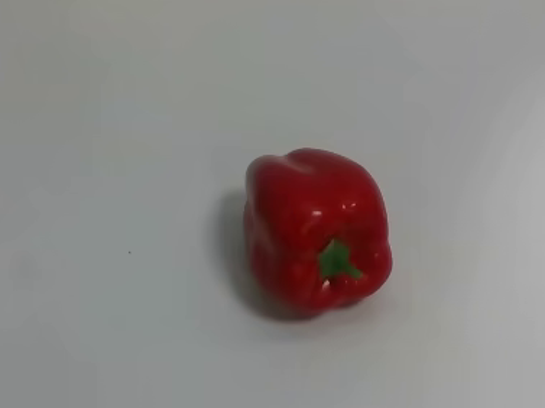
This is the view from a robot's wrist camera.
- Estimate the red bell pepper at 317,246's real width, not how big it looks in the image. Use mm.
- 74 mm, roughly.
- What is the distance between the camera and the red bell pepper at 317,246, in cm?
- Its depth is about 43.5 cm.
